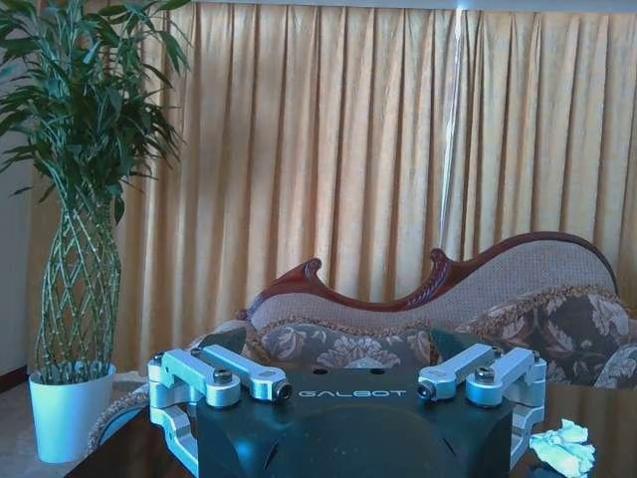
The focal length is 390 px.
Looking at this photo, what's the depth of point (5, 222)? 7.3 ft.
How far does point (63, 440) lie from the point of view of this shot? 5.4 ft.
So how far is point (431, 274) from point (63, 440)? 5.7 ft.
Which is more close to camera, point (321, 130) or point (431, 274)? Point (431, 274).
